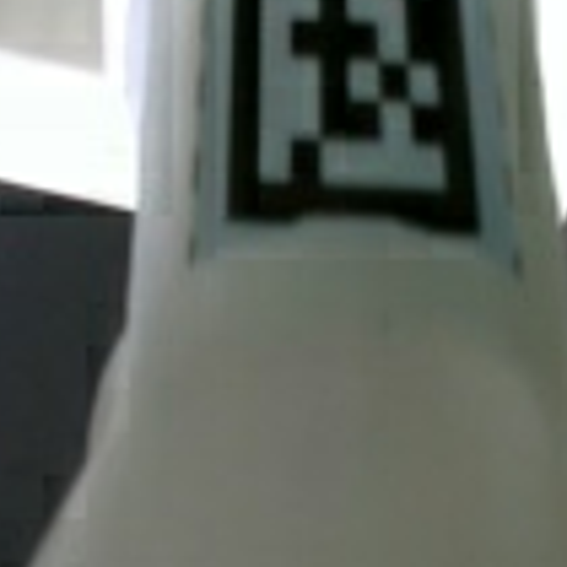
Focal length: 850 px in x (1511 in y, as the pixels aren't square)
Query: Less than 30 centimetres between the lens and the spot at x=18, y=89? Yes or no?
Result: yes
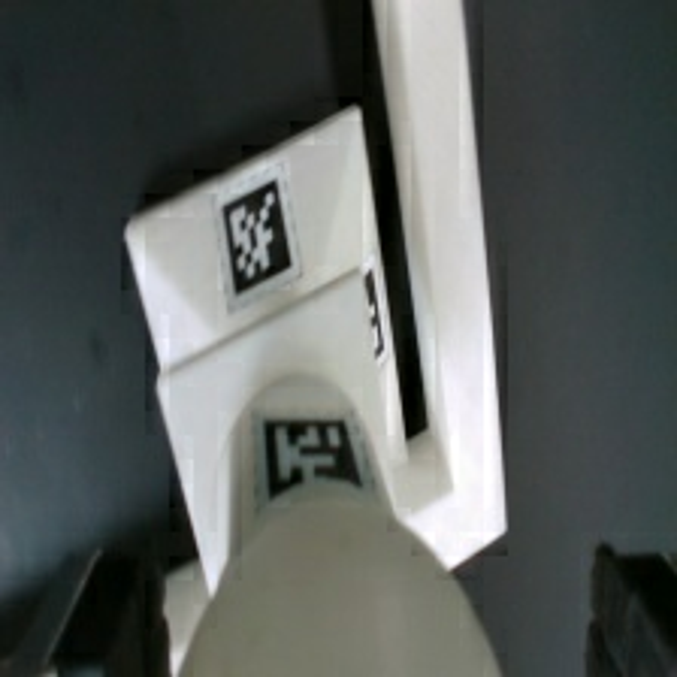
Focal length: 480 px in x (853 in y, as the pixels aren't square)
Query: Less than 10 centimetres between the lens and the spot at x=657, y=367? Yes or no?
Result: no
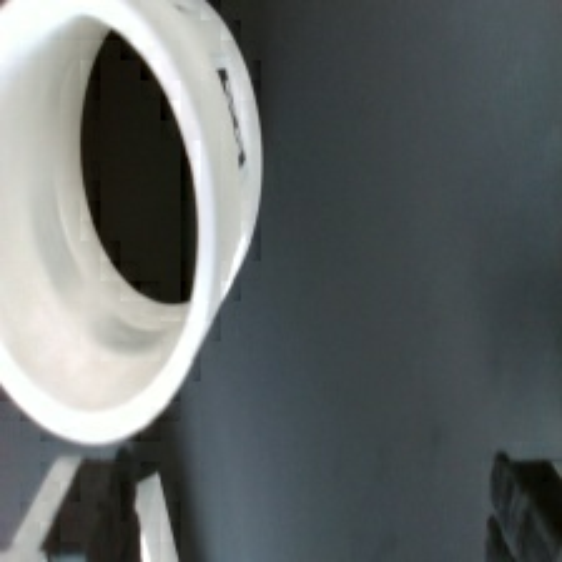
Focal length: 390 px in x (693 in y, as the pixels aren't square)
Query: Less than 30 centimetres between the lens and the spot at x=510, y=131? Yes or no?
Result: yes
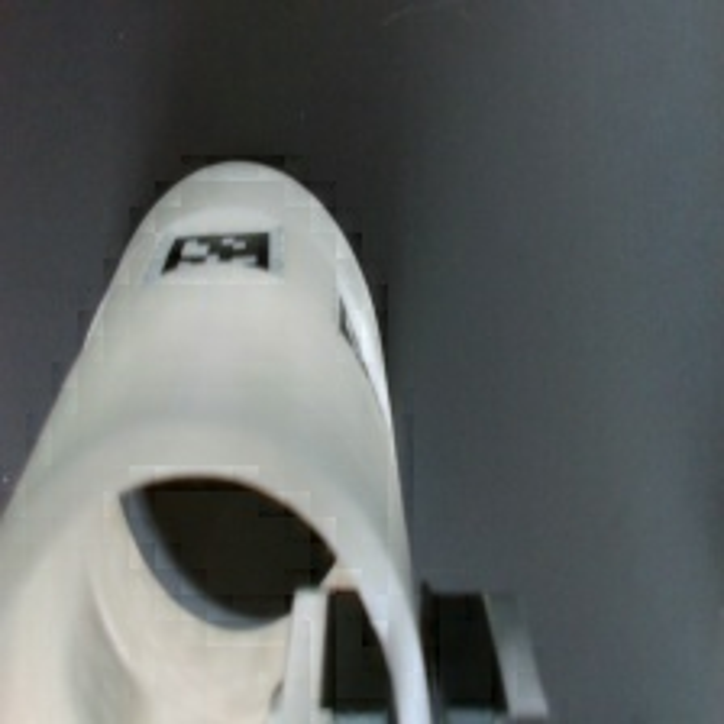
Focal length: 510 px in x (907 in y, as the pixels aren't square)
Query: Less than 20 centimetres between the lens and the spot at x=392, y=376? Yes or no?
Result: yes
